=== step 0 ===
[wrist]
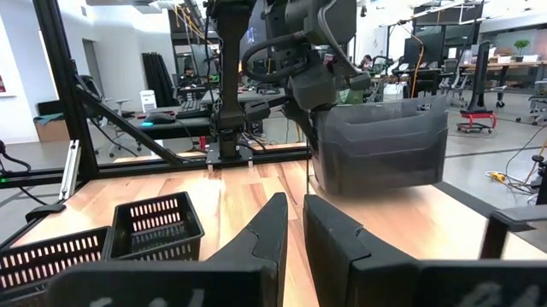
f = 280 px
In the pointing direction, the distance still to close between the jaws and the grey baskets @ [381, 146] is 31.0cm.
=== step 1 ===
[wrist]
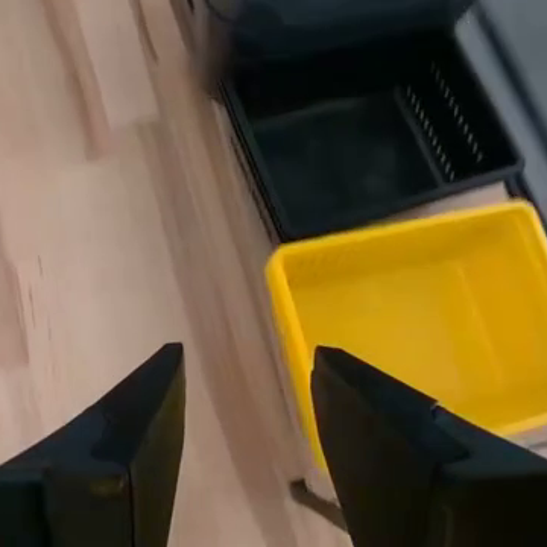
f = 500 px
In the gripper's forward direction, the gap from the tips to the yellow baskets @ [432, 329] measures 19.9cm.
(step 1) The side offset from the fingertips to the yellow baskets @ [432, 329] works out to 13.9cm right.
